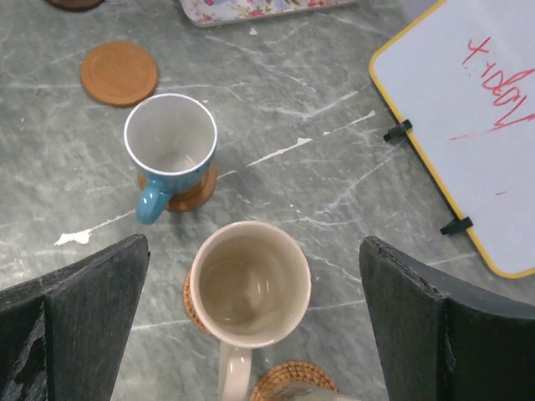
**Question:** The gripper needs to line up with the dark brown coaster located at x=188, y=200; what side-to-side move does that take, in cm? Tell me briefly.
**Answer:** About 8.6 cm to the left, I think.

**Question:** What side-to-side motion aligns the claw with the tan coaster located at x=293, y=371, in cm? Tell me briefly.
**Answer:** From here, 3.4 cm to the right.

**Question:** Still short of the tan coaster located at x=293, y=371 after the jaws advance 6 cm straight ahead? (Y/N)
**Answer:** N

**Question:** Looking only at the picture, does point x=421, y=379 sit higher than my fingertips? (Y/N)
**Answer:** N.

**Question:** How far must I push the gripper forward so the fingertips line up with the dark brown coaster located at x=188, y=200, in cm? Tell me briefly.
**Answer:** Estimated 18.5 cm.

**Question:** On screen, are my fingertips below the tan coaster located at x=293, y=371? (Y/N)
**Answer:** N.

